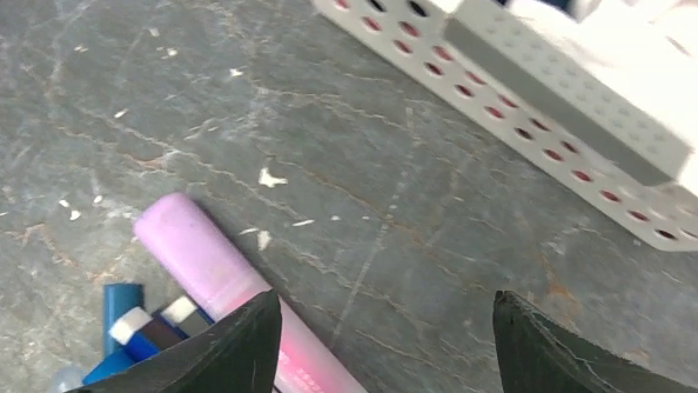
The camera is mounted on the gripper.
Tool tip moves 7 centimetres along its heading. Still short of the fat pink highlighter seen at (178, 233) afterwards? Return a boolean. False
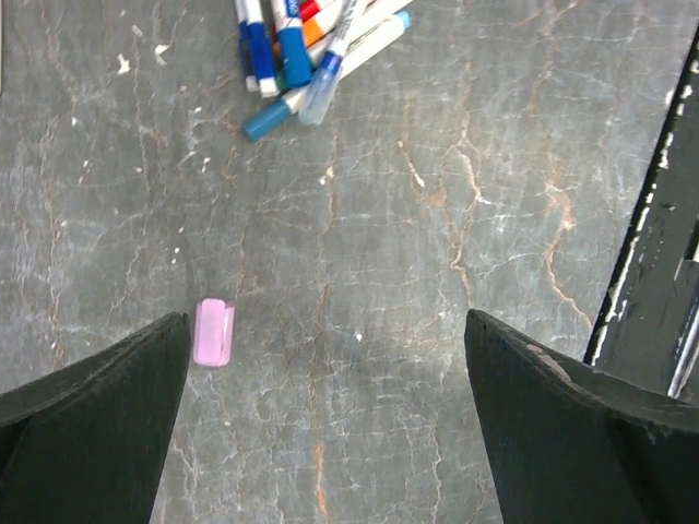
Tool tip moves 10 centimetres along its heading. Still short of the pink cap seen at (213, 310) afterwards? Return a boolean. False
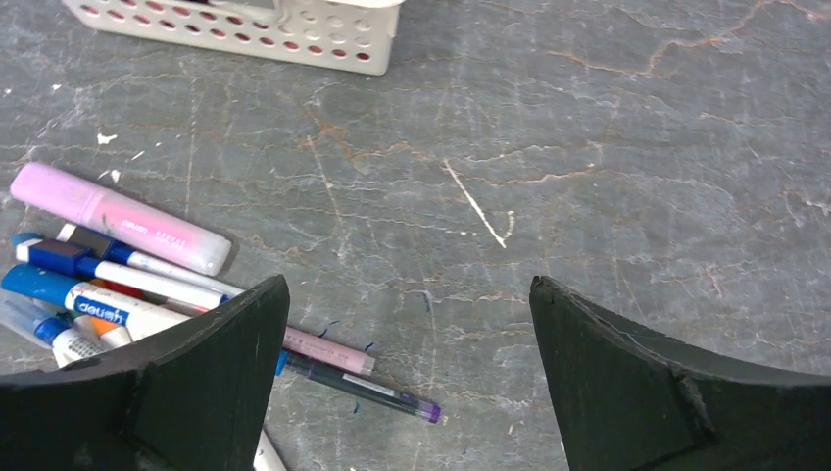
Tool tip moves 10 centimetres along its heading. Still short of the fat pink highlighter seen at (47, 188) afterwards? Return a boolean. False
